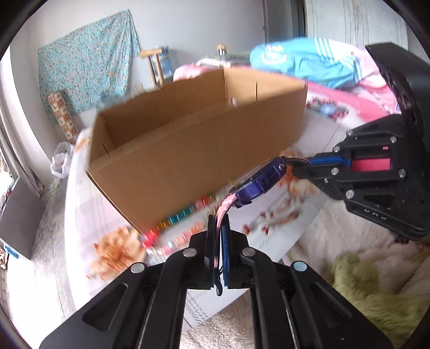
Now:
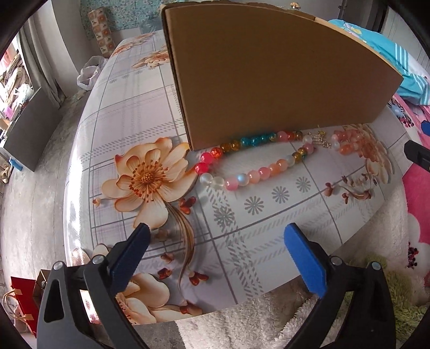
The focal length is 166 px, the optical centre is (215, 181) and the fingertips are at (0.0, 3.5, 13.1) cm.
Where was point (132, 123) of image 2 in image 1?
[100, 217]
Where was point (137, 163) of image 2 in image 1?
[108, 247]
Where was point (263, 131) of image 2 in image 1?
[184, 205]
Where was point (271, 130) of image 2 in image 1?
[190, 202]
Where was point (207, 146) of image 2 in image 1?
[147, 229]
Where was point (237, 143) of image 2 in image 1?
[166, 222]
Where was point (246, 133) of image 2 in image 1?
[171, 212]
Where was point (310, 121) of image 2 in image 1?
[223, 180]
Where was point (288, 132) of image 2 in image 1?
[204, 198]
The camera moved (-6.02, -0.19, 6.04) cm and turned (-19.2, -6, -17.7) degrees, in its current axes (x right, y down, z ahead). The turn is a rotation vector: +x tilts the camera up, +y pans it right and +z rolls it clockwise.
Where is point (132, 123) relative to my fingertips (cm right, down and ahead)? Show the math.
Match in image 1: (100, 217)
Lens distortion: too large to triangulate
Depth ~ 16.0 cm
Right of the camera ~ -9.3 cm
Down from the camera ~ -6.5 cm
Offset = (right, down, depth) - fingertips = (-9.3, -6.5, 16.0) - (0.0, 3.5, 13.1) = (-9.3, -10.0, 2.9) cm
Between the fingers? no
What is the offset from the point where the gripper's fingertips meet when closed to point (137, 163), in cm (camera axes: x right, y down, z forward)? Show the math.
Match in image 1: (108, 247)
Lens distortion: too large to triangulate
Depth ~ 13.8 cm
Right of the camera ~ -7.1 cm
Down from the camera ~ -1.6 cm
Offset = (right, down, depth) - fingertips = (-7.1, -1.6, 13.8) - (0.0, 3.5, 13.1) = (-7.1, -5.1, 0.7) cm
Between the fingers? no
